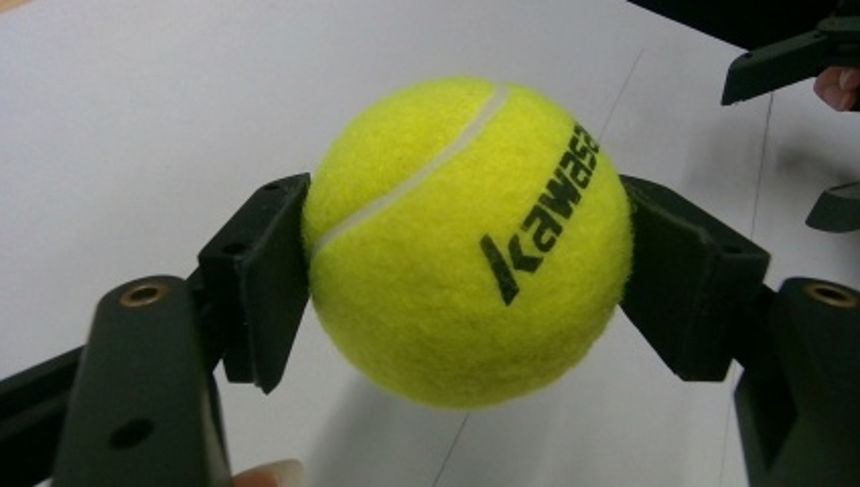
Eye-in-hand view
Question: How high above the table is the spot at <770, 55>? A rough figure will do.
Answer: 0.06 m.

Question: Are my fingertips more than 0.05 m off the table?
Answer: Yes.

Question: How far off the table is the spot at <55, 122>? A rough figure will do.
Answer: 0.00 m.

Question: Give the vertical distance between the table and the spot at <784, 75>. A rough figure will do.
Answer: 0.06 m.

